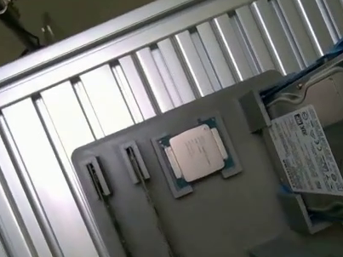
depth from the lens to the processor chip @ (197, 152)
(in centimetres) 29.1
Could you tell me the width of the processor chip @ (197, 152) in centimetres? 4.4
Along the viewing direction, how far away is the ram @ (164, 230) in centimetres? 30.2
